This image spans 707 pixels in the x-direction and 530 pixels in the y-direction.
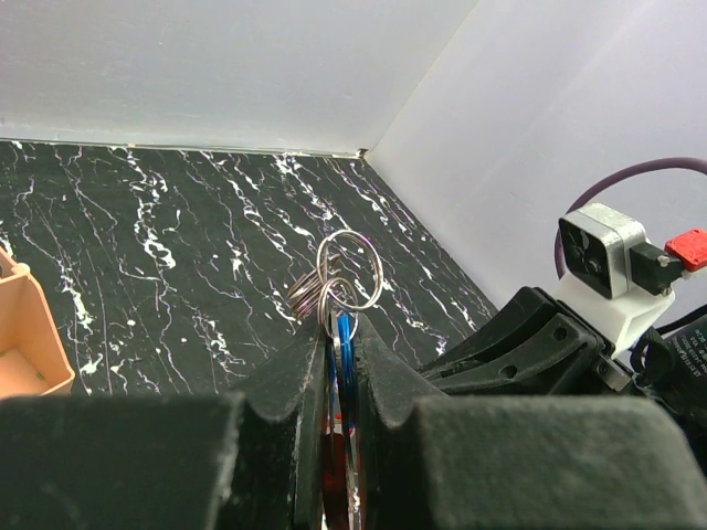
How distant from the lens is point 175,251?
18.76 inches

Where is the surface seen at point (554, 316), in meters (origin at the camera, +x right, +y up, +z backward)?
(0.119, -0.028, -0.245)

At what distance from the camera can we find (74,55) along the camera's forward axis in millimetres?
466

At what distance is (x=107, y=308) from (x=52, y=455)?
40.7 cm

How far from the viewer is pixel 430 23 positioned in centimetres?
76.6

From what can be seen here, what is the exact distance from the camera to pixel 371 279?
63.7cm

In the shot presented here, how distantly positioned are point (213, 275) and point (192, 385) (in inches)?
5.52

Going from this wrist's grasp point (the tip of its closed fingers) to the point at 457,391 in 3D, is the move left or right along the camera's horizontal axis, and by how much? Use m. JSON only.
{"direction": "right", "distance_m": 0.062}

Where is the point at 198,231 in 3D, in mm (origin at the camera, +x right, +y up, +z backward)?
(-176, 44, -518)

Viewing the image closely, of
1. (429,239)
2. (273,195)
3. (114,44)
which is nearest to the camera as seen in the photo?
(114,44)

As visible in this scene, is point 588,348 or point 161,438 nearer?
point 161,438

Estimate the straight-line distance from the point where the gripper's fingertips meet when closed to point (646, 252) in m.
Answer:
0.17

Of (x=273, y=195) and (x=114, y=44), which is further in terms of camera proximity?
(x=273, y=195)

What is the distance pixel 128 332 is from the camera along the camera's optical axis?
0.38 meters

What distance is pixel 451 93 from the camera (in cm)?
83.8

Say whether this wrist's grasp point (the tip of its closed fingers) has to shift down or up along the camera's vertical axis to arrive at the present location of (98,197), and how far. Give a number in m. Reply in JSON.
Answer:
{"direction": "up", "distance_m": 0.097}

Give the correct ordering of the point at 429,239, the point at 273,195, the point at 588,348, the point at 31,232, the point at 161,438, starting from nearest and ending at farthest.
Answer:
the point at 161,438
the point at 588,348
the point at 31,232
the point at 273,195
the point at 429,239

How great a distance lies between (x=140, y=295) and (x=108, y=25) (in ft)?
0.98

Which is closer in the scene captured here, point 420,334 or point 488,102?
point 420,334

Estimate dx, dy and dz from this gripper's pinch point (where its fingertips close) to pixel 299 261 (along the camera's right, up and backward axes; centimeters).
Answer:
(-5.9, 2.8, -43.2)

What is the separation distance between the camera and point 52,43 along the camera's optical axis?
1.459ft

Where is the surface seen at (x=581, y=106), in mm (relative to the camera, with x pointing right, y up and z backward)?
(383, 262, -695)

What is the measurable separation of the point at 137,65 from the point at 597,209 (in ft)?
1.71

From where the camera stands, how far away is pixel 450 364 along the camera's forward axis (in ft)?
0.81

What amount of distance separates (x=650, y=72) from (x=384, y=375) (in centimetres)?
76.5

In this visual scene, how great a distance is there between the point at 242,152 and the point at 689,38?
26.17 inches

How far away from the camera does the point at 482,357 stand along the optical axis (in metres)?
0.25
